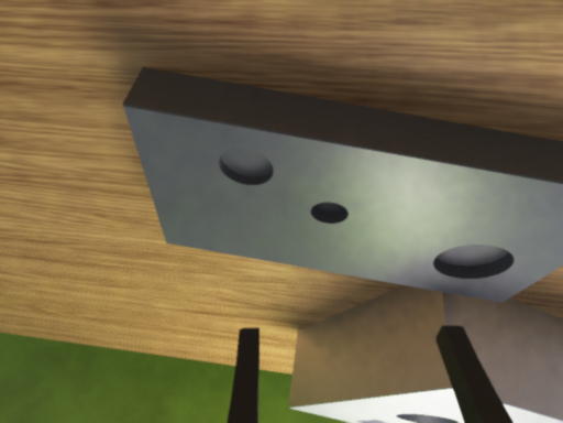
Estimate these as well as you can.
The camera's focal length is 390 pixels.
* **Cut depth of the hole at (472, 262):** 0.7cm
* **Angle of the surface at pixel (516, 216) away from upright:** 90 deg
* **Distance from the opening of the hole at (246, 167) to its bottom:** 0.4cm
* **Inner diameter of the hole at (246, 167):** 2.0cm
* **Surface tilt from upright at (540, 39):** 90 deg
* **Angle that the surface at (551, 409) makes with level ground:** 90 deg
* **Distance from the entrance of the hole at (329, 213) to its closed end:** 0.6cm
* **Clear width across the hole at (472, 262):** 3.2cm
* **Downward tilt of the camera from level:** 34 deg
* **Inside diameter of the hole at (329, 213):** 1.5cm
